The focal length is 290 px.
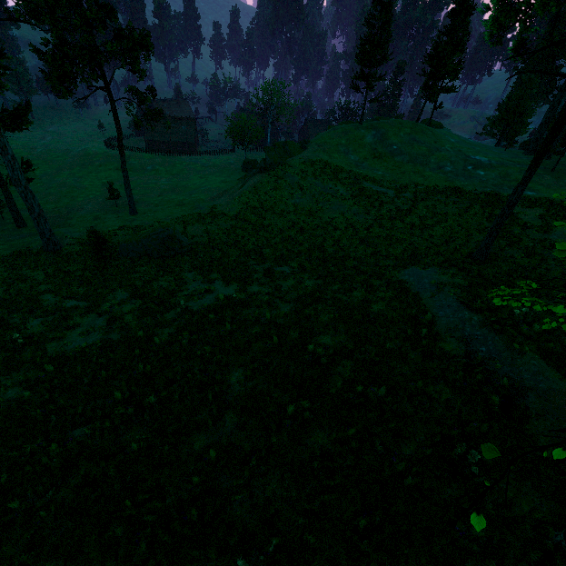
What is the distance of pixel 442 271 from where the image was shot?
18.3 meters

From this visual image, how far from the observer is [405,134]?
4116 cm

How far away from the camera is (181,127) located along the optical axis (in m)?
74.5

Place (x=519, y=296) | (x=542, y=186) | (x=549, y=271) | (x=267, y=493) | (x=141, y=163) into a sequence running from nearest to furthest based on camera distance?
(x=267, y=493), (x=519, y=296), (x=549, y=271), (x=542, y=186), (x=141, y=163)

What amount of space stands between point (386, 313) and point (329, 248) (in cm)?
1209

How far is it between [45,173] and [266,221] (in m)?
50.2

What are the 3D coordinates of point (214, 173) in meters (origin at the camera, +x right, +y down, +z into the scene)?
(-14.10, -22.77, 59.93)

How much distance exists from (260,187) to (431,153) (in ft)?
77.8

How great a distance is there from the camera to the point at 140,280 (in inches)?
821

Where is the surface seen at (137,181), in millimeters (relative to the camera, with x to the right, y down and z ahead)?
(-27018, -18928, 53726)

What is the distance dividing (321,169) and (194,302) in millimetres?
25513

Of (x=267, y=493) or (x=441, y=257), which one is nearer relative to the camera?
(x=267, y=493)

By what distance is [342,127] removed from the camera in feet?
141

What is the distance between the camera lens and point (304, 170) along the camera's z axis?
1356 inches

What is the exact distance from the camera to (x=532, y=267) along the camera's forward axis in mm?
18259

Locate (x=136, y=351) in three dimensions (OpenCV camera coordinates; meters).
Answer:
(-5.56, 2.59, 11.02)

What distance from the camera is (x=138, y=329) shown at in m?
13.2

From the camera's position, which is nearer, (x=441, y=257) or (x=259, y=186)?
(x=441, y=257)

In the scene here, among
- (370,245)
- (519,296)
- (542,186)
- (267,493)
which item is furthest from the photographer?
(542,186)

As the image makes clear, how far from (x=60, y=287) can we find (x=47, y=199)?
111 ft

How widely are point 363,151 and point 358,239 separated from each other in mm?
21422

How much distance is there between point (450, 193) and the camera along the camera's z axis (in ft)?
95.4

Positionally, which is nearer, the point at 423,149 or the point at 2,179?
the point at 2,179
